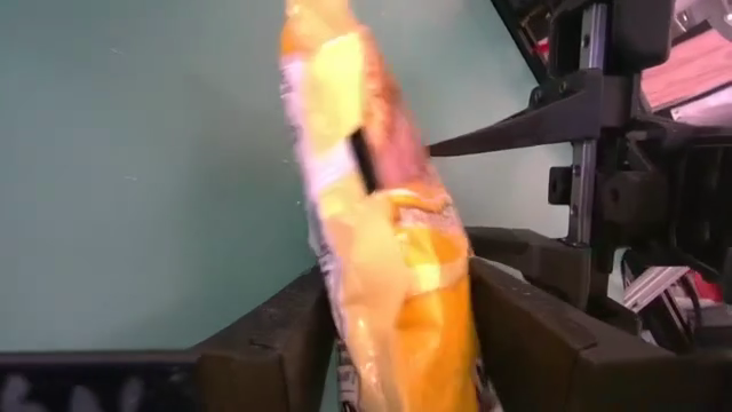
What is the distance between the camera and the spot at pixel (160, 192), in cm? Looks like 10.9 cm.
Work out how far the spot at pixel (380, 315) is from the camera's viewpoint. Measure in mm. Somewhere near 70 mm.
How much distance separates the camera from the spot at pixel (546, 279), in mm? Roughly 166 mm.
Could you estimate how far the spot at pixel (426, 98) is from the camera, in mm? It's roughly 243 mm from the lens.
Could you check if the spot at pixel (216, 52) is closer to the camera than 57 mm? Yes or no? No.
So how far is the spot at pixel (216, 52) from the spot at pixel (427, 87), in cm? Just about 14.8 cm.
